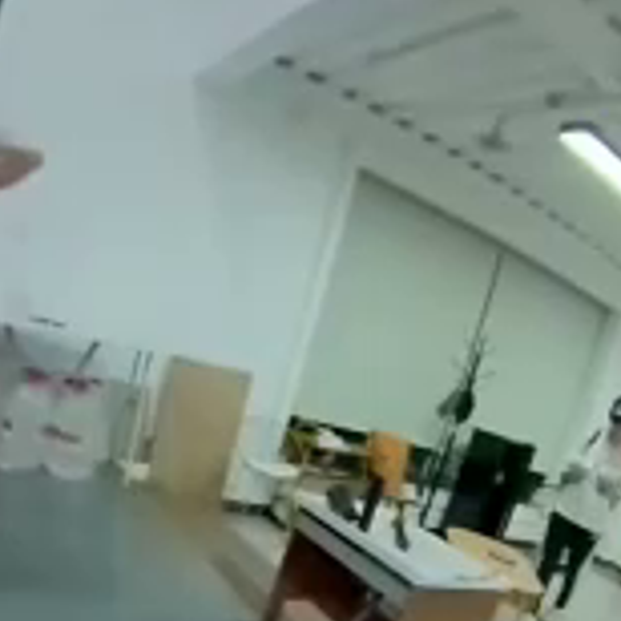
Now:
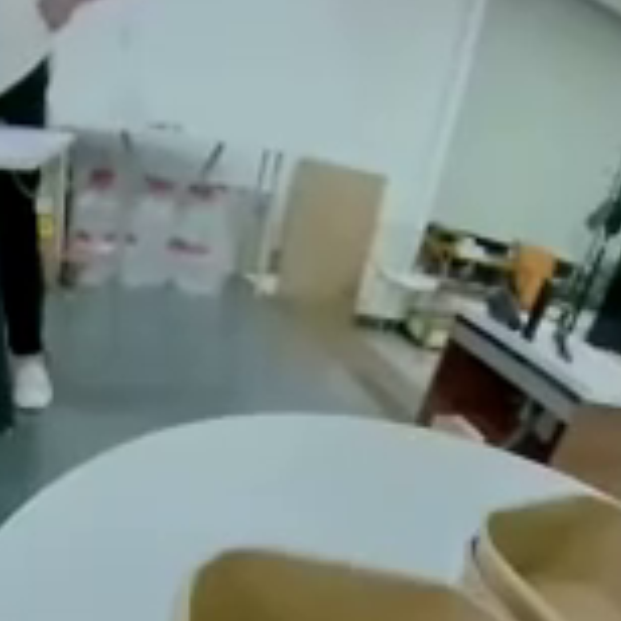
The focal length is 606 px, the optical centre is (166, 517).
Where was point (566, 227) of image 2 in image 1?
[419, 416]
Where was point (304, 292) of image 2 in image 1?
[172, 479]
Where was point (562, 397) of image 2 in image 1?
[398, 584]
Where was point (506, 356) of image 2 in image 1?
[346, 547]
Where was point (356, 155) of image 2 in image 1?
[224, 354]
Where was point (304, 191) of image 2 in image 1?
[174, 386]
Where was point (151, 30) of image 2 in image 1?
[44, 224]
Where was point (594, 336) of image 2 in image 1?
[447, 514]
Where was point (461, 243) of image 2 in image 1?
[321, 434]
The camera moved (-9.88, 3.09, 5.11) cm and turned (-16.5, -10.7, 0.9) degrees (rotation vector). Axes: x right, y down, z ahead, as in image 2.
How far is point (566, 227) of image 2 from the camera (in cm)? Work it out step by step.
Same point in image 1: (419, 416)
Lens distortion: too large to triangulate
Depth ≈ 365.2 cm
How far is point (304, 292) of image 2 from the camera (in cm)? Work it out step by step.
Same point in image 1: (172, 479)
Lens distortion: too large to triangulate
Depth ≈ 356.1 cm
